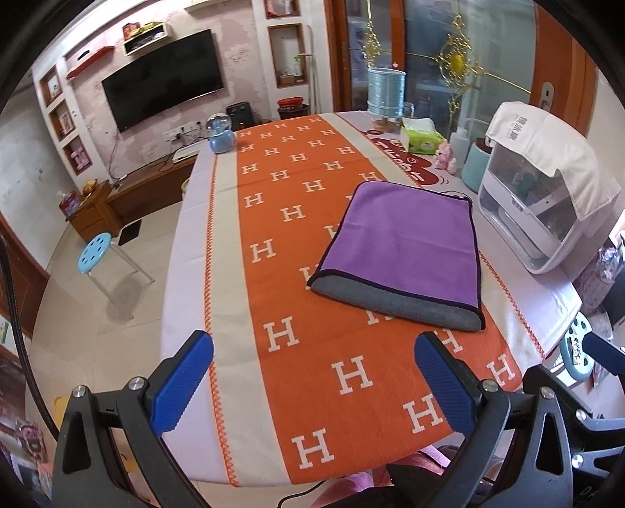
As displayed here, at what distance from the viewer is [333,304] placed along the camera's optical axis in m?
0.368

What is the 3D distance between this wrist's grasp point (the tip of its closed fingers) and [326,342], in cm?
21.5

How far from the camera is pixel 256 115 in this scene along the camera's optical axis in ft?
6.296

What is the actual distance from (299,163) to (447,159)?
0.434 meters

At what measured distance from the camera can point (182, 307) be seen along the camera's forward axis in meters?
0.387

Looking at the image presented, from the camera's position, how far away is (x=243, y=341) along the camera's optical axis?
34.1 centimetres

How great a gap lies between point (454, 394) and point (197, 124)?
8.083ft

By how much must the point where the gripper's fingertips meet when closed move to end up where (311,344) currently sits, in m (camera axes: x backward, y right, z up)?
(-0.200, 0.002, -0.080)

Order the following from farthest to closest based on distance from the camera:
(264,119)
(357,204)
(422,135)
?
(264,119)
(422,135)
(357,204)

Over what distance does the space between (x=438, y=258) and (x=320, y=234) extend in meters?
0.231

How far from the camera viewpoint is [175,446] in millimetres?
233

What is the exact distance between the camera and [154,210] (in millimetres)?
1924

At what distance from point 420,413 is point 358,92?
187.7cm

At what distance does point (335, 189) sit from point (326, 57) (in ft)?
5.556

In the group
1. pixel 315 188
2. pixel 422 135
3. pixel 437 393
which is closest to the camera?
pixel 437 393

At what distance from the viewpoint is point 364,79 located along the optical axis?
4.410ft

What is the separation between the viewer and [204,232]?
19.92 inches

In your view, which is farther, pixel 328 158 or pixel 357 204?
pixel 328 158

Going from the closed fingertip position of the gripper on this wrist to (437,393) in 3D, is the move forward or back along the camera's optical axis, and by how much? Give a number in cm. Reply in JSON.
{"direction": "back", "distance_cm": 4.9}

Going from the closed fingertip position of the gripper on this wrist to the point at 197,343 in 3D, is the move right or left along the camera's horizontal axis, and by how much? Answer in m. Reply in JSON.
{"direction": "left", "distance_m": 0.051}

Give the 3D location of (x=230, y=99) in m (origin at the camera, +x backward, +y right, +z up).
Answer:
(-1.729, -0.733, 1.504)

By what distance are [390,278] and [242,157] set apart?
63.0 centimetres

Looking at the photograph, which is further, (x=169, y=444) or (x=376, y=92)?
(x=376, y=92)

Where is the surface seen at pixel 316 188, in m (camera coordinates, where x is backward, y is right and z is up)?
(-0.564, 0.015, 0.183)

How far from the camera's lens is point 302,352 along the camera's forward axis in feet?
1.066

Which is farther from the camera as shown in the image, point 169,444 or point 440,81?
point 440,81

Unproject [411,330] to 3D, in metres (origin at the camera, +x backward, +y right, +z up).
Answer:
(-0.327, 0.150, -0.098)
